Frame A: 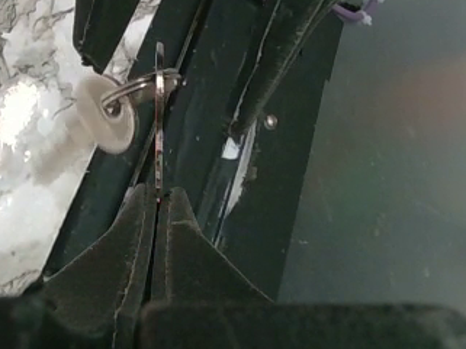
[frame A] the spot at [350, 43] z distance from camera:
496mm
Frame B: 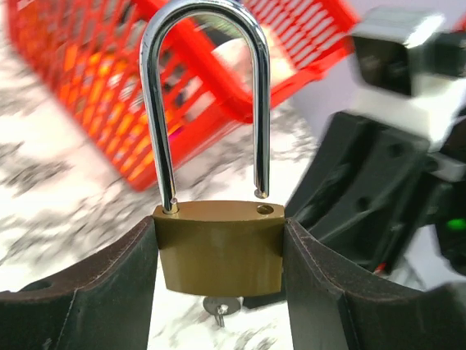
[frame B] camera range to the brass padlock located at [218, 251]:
134mm
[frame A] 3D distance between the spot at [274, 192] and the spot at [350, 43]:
173mm
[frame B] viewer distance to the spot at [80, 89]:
354mm
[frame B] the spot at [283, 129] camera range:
707mm
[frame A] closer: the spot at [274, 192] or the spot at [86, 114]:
the spot at [86, 114]
